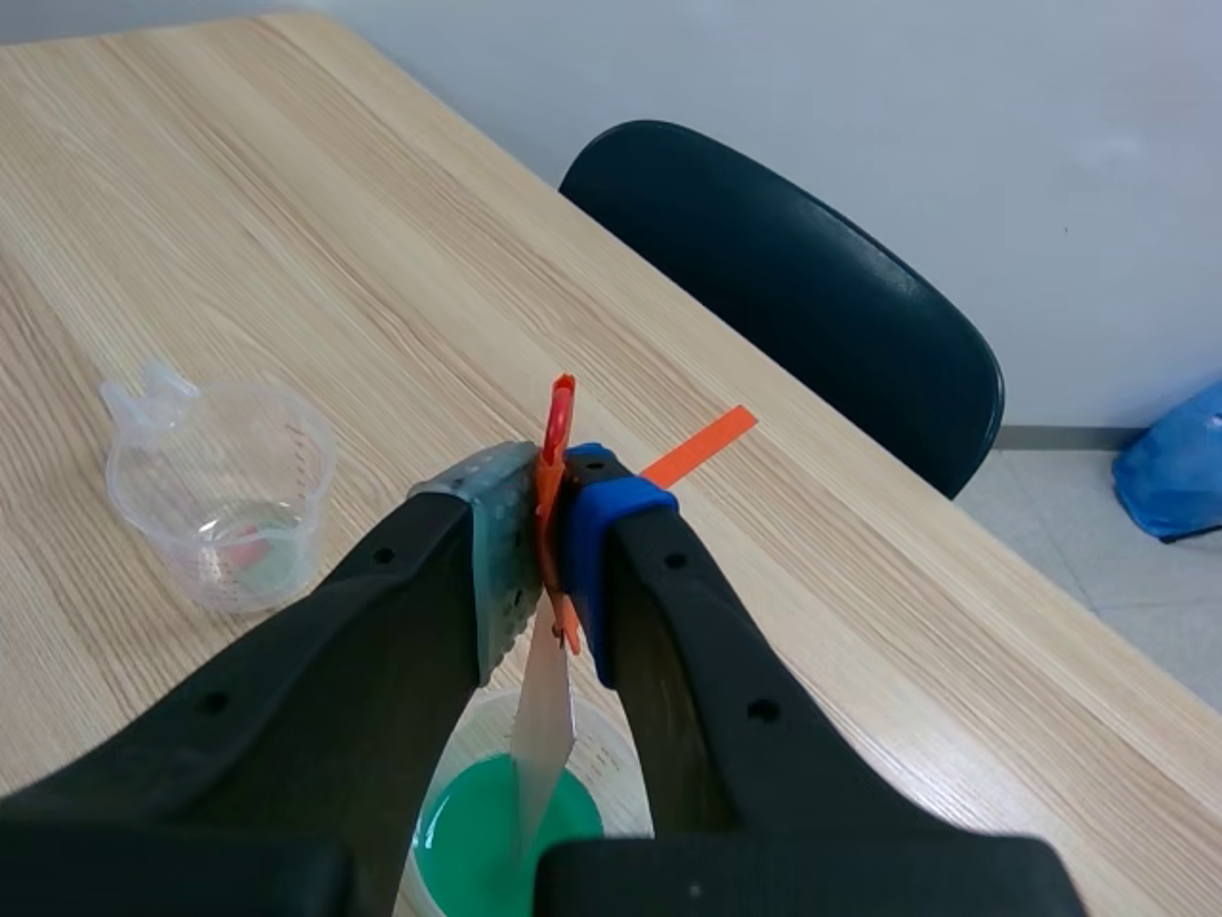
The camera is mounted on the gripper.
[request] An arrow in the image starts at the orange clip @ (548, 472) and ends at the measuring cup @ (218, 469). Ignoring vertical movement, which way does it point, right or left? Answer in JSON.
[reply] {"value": "left"}
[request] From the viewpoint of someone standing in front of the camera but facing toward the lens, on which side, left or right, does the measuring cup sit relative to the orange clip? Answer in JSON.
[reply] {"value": "right"}
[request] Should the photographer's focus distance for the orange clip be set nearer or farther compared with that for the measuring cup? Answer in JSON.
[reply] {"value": "nearer"}
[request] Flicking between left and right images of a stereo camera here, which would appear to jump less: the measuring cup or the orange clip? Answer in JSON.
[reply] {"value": "the measuring cup"}
